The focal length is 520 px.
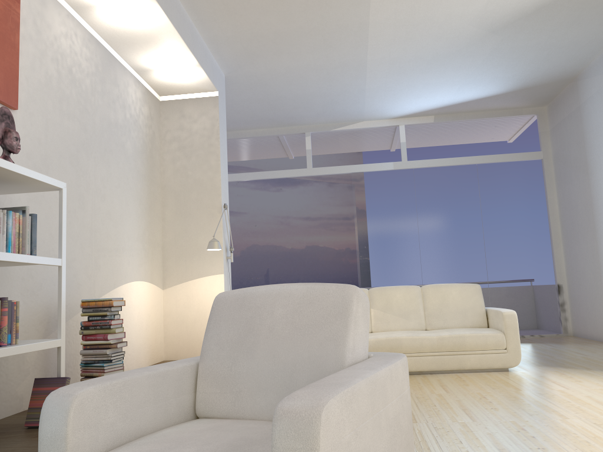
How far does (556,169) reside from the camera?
26.4 ft

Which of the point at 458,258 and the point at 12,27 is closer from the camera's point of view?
the point at 12,27

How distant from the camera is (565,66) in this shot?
677 centimetres

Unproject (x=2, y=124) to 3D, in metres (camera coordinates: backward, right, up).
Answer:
(-2.94, -1.69, 0.57)

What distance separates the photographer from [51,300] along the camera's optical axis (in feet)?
12.3

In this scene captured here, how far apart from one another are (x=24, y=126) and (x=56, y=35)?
923 mm

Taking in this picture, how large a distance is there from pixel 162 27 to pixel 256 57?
5.30 feet

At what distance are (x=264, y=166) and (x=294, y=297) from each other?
41.6ft

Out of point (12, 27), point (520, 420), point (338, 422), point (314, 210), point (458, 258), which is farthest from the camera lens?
point (314, 210)

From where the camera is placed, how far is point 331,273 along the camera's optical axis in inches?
580

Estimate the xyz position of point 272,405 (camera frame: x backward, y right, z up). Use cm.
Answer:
(-180, -10, -62)

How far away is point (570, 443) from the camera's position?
8.68 feet

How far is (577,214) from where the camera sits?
291 inches

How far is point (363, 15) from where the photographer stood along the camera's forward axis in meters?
5.27

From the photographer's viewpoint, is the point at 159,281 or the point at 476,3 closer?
the point at 476,3

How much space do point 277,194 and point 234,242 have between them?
1.90m

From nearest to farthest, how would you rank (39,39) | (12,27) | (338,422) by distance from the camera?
(338,422)
(12,27)
(39,39)

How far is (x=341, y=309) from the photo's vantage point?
185 centimetres

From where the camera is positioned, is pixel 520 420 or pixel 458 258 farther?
pixel 458 258

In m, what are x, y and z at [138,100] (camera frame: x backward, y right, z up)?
(-5.56, -1.73, 1.34)

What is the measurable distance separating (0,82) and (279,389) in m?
2.75

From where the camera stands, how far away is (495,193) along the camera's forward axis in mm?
8240

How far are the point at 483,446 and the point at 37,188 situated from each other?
9.37 ft
